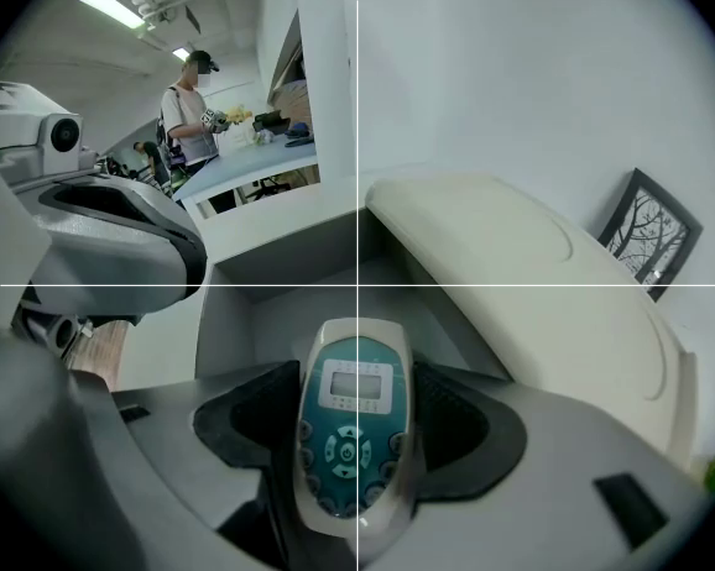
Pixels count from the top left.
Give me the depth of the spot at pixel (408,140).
33.2 cm
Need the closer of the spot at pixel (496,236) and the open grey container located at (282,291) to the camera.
the spot at pixel (496,236)
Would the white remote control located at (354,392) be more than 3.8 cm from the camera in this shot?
yes
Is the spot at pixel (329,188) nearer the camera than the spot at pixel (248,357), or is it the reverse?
the spot at pixel (248,357)
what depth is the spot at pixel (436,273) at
8.1 cm
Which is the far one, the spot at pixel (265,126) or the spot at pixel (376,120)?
the spot at pixel (265,126)
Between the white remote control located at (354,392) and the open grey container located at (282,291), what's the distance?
10.7 cm
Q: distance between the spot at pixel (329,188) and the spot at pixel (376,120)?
17.0 cm
